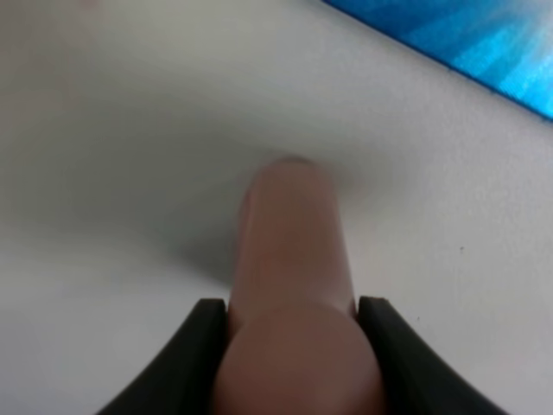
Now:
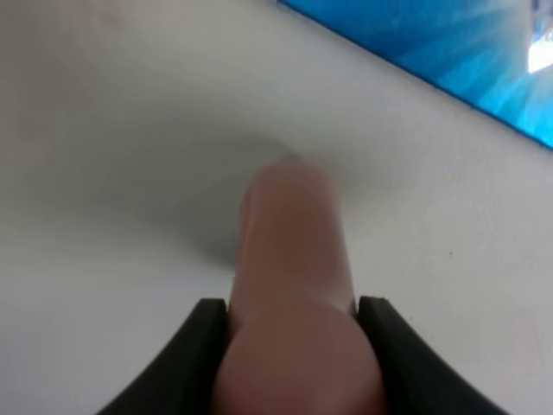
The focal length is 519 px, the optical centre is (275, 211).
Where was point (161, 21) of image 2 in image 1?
out of view
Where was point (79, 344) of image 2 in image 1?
[59, 351]
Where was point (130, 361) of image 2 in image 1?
[115, 368]
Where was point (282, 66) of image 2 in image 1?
[270, 43]
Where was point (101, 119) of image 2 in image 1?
[69, 108]
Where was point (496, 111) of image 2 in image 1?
[520, 96]
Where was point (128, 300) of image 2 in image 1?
[109, 304]
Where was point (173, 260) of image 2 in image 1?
[156, 261]
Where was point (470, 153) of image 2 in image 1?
[483, 138]
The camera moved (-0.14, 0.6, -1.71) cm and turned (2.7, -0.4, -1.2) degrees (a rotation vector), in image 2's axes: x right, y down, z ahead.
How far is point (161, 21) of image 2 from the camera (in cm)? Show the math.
In image 1: out of view, so can't triangulate
Estimated depth ≈ 16.0 cm
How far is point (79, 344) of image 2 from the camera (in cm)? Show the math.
In image 1: (59, 351)
Lens distortion: small
Corrected for the turn = (59, 351) rotated by (-2.7, 0.4, 1.2) degrees = (57, 373)
Parallax in y = 373 − 344 = 29 px
Pixels from centre = 373 − 211 = 162 px
Depth = (focal length × move down − pixels from centre × move ahead) ÷ parallax = (519 × 0.6 − 162 × (-1.71)) ÷ 29 = (311.4 − (-277.02)) ÷ 29 = 588.42 ÷ 29 = 20.3 cm
